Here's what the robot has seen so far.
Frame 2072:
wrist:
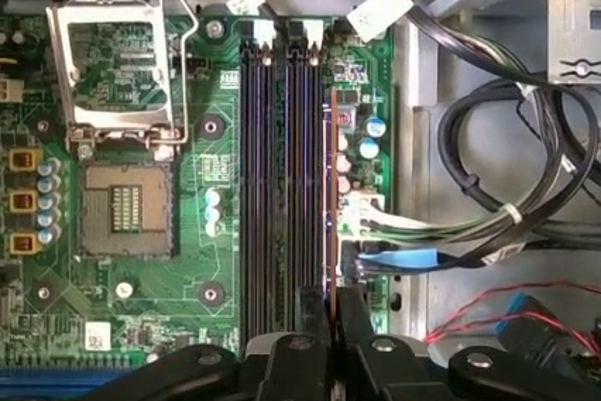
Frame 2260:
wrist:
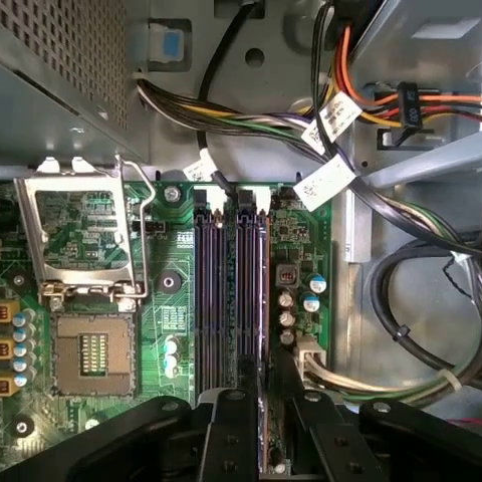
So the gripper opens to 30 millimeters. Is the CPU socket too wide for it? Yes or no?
Yes
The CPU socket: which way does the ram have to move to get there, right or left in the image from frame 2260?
Left
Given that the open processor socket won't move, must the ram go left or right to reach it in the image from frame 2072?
Left
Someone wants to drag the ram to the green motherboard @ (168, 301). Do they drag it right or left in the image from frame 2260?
Left
